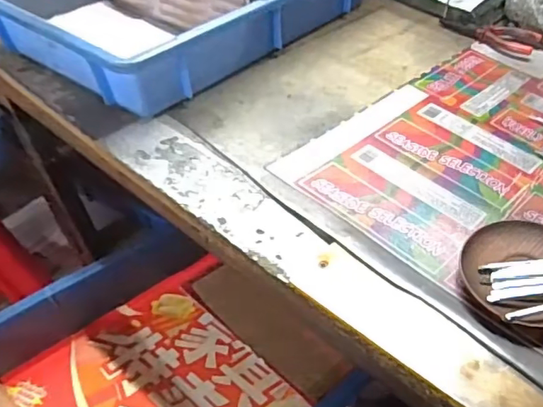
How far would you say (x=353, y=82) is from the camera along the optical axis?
67.5 cm

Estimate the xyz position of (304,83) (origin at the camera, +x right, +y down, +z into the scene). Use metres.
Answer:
(0.048, -0.146, 0.676)

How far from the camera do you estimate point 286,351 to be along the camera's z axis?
0.589 m

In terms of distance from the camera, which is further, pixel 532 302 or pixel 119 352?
pixel 119 352

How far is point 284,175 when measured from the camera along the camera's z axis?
55.2 centimetres

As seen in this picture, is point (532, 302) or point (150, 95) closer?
point (532, 302)

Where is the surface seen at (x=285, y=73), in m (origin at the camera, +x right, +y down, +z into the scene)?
(0.026, -0.160, 0.695)

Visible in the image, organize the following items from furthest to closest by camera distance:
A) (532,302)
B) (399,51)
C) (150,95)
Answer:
(399,51), (150,95), (532,302)

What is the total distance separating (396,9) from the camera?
31.98 inches

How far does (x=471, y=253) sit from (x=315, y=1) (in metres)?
0.442

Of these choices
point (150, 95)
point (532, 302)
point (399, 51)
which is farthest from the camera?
point (399, 51)

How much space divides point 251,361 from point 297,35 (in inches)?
17.05

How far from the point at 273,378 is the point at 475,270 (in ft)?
0.822

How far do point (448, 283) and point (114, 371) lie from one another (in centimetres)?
36.3

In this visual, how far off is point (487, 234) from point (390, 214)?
0.310ft

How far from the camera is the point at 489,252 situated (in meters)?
0.446

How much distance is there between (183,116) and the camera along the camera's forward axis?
0.638 meters

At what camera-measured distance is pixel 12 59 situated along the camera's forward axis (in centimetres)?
73.7

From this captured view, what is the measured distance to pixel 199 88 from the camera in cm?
65.6

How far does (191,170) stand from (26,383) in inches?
10.58

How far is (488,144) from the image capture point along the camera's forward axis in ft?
1.856

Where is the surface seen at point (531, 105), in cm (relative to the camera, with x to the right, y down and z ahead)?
(32.4, -12.3, 61.8)
